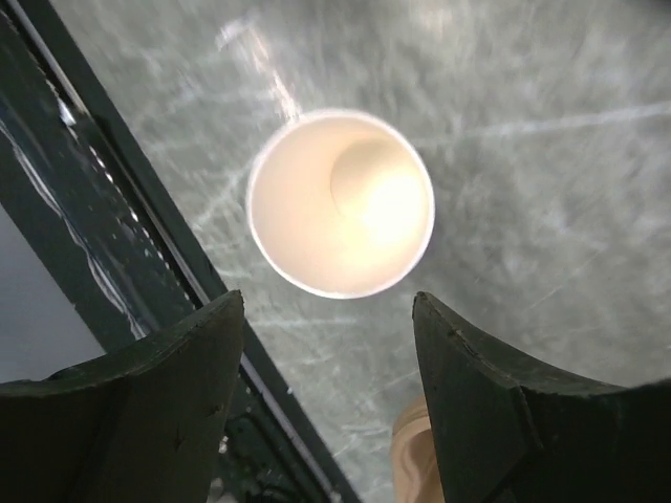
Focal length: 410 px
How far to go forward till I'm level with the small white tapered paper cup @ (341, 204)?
About 13.5 centimetres.
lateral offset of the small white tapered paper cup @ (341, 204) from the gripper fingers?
0.3 centimetres to the right.
